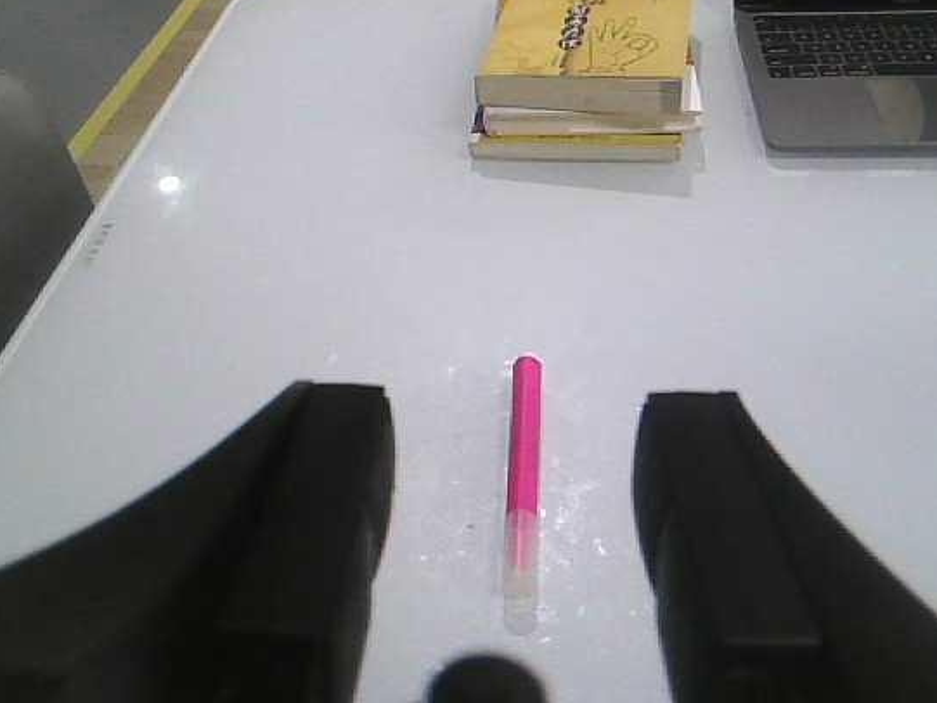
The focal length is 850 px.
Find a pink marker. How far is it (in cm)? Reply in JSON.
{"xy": [520, 568], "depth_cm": 39.0}
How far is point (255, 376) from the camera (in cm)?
48.5
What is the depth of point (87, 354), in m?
0.502
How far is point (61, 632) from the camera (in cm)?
6.1
